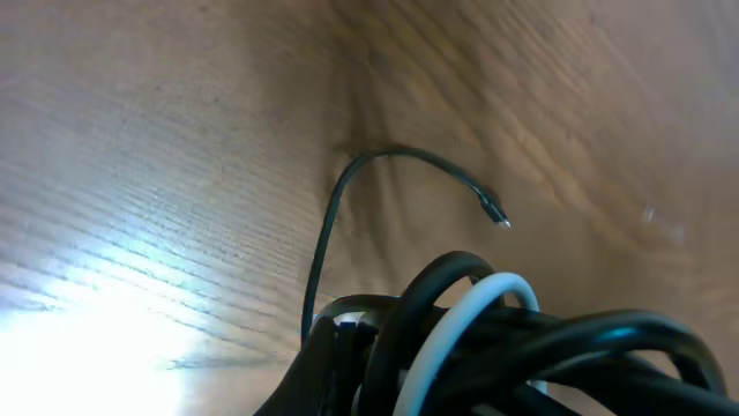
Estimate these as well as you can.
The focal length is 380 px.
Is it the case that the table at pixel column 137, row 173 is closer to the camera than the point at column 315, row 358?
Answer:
No
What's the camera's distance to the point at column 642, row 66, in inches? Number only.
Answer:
11.8
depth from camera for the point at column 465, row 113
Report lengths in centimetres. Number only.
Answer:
24.6
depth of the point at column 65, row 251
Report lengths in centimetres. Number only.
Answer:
17.7
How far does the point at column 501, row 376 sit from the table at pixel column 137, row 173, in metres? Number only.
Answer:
0.183
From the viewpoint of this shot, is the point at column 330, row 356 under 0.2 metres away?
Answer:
Yes
